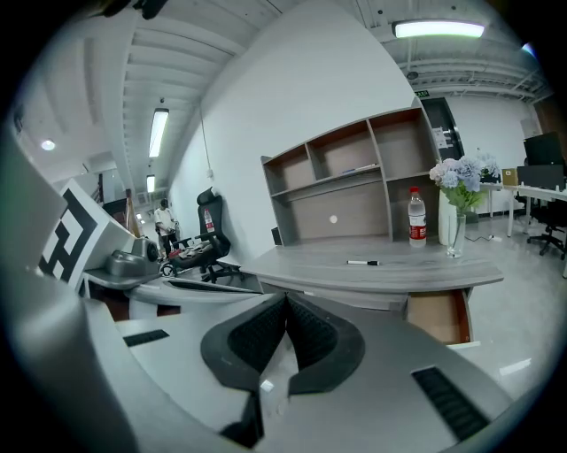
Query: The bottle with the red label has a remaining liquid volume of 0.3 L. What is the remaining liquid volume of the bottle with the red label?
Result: The remaining liquid volume of the bottle is 0.3 L.
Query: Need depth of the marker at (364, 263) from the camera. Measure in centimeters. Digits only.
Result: 42.0
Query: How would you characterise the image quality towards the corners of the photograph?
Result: The corners are darkened by heavy vignetting from the wide-angle lens.
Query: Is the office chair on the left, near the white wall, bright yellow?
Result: No, the office chair near the white wall is predominantly black.
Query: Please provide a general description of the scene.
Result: The photograph shows an indoor workspace seen through a wide-angle lens, with a dark-tipped gripper in the foreground. Ahead is a grey desk with a shelving unit, on which a bottle, a pen-like object and a vase of flowers are placed. Office chairs and further furniture are visible in the background beneath ceiling lights.
